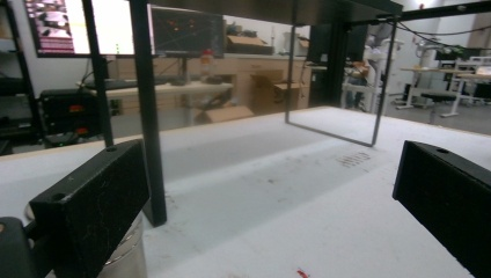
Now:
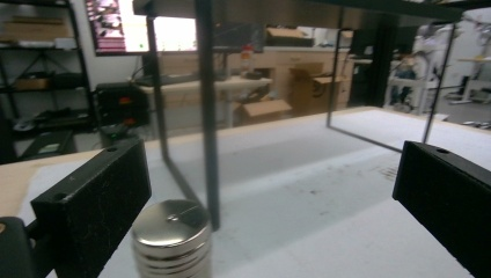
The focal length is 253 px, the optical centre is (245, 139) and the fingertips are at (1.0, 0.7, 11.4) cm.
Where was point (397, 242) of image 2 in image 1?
[355, 222]
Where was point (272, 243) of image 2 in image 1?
[226, 233]
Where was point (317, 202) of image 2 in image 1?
[275, 189]
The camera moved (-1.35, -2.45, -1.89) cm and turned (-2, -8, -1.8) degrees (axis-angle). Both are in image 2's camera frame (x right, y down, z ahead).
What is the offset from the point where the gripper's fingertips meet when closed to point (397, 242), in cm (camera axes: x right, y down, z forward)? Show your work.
Match in image 1: (355, 222)
Lens distortion: small
Corrected for the turn = (355, 222) rotated by (2, 8, 1.8) degrees = (396, 222)
Shift in y = 222 − 242 = -20 px
Pixels from centre = 222 − 139 = 83 px
Depth = (focal length × move down − pixels from centre × move ahead) / shift = (253 × (-2.45) − 83 × (-1.89)) / (-20) = (-619.85 − (-156.87)) / (-20) = -462.98 / (-20) = 23.1 cm
Right of the camera ≈ 14.1 cm
Down from the camera ≈ 9.6 cm
Offset = (right, down, depth) − fingertips = (14.1, 9.6, 23.1) − (1.0, 0.7, 11.4) = (13.1, 8.9, 11.7) cm
Between the fingers? no
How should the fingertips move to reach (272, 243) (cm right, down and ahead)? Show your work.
Match in image 1: (226, 233)
Lens distortion: small
Corrected for the turn = (226, 233) rotated by (2, 8, 1.8) degrees = (259, 223)
Shift in y = 223 − 243 = -20 px
Pixels from centre = 223 − 139 = 84 px
Depth = (focal length × move down − pixels from centre × move ahead) / shift = (253 × (-2.45) − 84 × (-1.89)) / (-20) = (-619.85 − (-158.76)) / (-20) = -461.09 / (-20) = 23.1 cm
Right of the camera = (x − centre x) × depth / focal length = (272 − 245) × 23.1 / 253 = 2.5 cm
Down from the camera = (y − centre y) × depth / focal length = (243 − 139) × 23.1 / 253 = 9.5 cm
Offset = (right, down, depth) − fingertips = (2.5, 9.5, 23.1) − (1.0, 0.7, 11.4) = (1.5, 8.8, 11.7) cm
Between the fingers? no
